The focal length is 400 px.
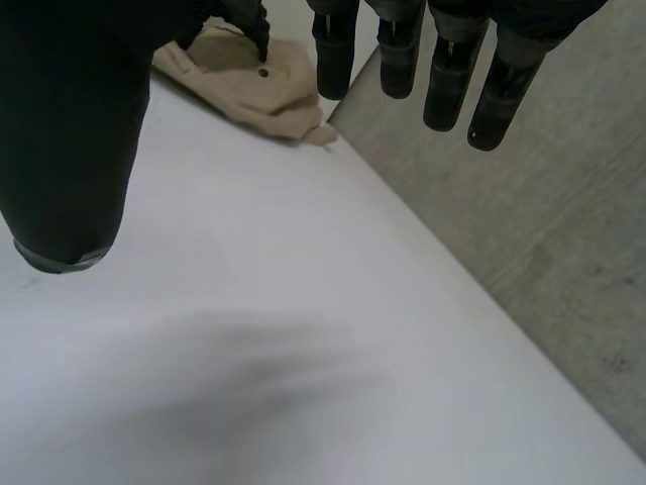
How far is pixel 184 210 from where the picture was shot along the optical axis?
1.147 feet

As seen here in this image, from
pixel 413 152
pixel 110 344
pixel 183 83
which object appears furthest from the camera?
pixel 413 152

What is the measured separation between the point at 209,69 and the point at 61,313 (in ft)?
1.512

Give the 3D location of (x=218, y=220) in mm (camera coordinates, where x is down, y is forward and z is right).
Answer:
(-17, 369, -93)

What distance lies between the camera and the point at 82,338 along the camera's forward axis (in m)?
0.210

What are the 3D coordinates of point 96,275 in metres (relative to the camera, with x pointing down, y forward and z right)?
(0.022, 0.245, -0.139)

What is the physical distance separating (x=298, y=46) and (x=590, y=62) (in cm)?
48.0

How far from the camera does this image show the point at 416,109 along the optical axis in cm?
85.7

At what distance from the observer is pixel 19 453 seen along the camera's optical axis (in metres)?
0.160

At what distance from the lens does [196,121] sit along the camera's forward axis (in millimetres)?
507

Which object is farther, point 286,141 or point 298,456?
point 286,141

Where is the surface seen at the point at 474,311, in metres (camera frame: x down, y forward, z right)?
(0.108, 0.593, 0.232)

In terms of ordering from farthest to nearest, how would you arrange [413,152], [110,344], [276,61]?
1. [413,152]
2. [276,61]
3. [110,344]

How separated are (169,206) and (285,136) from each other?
0.371m

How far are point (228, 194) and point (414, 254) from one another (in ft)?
1.081

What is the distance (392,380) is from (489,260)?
0.463 meters

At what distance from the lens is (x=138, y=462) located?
18.1cm

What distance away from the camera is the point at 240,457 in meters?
0.208

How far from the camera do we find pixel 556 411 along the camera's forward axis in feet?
1.610

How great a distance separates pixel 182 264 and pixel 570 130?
2.157ft

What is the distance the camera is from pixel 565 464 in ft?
1.320

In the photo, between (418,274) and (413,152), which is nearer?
(418,274)

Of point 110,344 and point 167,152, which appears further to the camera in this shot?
point 167,152
